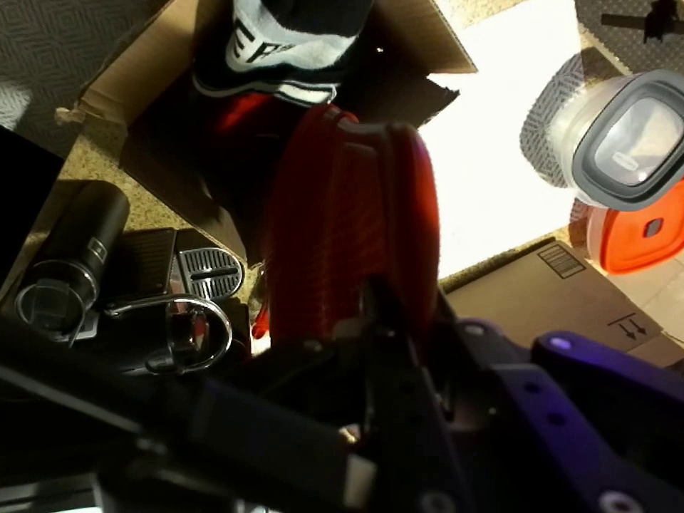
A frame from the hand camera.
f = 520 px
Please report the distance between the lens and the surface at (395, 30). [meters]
0.558
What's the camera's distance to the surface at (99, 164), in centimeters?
67.3
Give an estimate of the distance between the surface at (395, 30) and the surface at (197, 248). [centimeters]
37.7
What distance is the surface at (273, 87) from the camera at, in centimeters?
48.9
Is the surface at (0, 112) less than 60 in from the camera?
Yes
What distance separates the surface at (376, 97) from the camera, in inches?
22.7
